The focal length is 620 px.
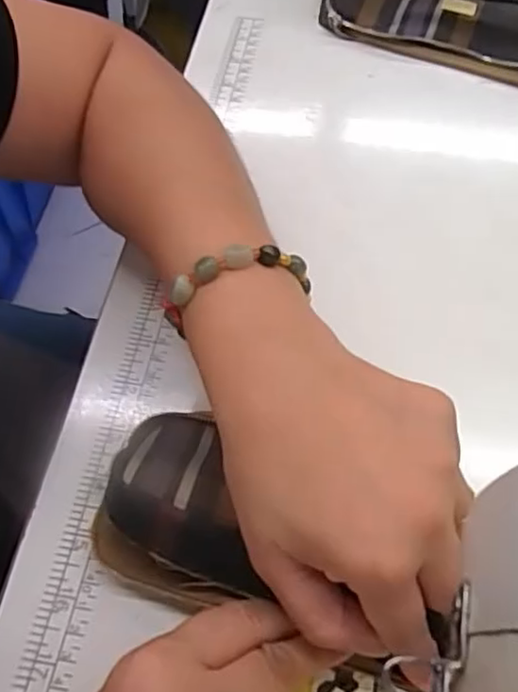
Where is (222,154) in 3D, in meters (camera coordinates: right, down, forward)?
(-0.018, -0.096, 0.301)

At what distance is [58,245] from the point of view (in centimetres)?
80.6

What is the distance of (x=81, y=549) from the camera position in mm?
294

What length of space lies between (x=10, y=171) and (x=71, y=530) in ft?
0.62

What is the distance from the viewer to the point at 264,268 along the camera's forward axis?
0.861 ft

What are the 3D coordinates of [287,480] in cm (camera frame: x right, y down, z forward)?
(1.0, 4.8, 22.6)

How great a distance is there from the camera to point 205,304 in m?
0.25

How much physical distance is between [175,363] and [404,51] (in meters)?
0.29

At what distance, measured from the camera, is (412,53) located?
42.9cm

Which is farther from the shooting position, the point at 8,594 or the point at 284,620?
the point at 8,594

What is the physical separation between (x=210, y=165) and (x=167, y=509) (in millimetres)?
158

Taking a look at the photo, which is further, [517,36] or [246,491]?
[517,36]

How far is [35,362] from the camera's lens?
1.400ft

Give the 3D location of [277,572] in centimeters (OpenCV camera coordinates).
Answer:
(0.7, 8.4, 23.8)

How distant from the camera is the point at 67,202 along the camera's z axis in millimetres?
785

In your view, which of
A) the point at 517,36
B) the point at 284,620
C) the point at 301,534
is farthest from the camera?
the point at 517,36

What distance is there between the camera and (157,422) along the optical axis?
304 millimetres

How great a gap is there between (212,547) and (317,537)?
0.06 meters

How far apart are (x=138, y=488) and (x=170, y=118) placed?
17.8 cm

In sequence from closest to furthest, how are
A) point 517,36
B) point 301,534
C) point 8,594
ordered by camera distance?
point 301,534 < point 8,594 < point 517,36

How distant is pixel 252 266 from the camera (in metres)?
0.26

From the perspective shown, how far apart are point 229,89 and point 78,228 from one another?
43.6 cm

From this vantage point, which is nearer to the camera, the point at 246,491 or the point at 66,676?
the point at 246,491
